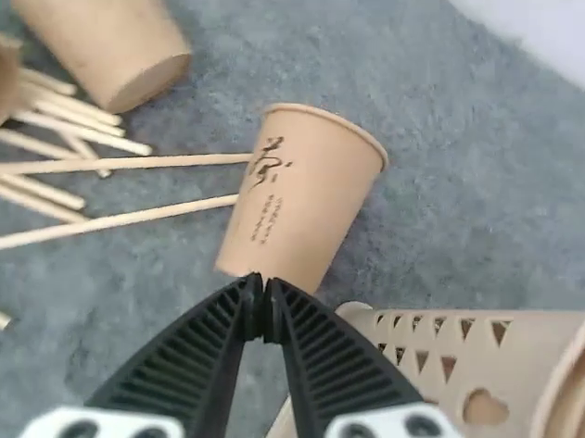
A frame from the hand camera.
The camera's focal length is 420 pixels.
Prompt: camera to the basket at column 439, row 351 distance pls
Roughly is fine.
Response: 15 centimeters

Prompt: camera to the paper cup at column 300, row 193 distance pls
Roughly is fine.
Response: 20 centimeters

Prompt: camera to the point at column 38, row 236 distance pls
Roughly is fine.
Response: 20 centimeters

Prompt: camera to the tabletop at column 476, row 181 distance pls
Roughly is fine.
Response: 31 centimeters

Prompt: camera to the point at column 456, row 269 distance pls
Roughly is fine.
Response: 29 centimeters

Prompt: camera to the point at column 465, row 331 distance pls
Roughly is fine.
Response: 15 centimeters

